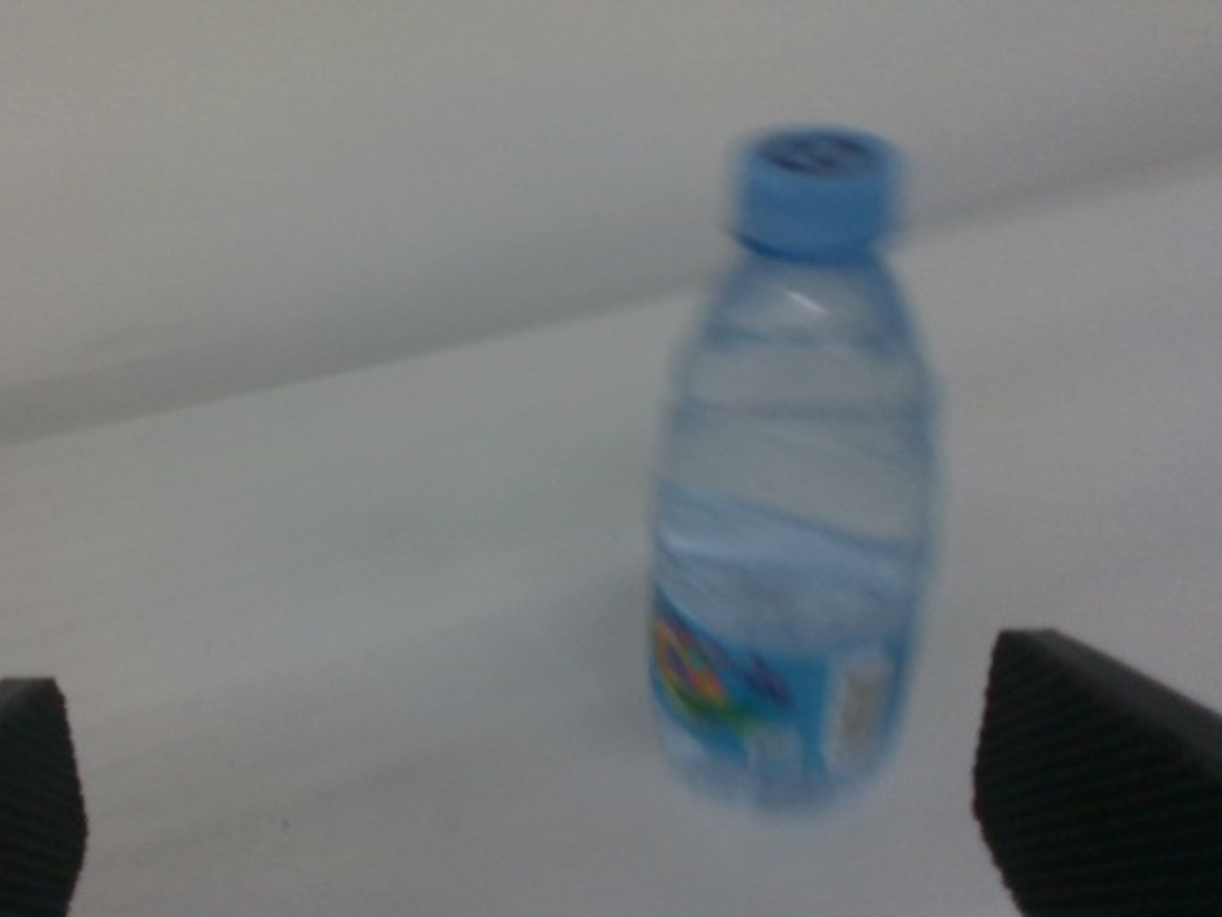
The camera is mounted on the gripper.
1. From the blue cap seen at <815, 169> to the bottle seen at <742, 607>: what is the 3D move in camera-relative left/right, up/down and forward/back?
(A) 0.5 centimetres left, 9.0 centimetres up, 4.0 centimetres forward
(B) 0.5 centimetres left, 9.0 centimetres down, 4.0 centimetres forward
B
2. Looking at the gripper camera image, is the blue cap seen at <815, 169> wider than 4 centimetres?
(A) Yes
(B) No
B
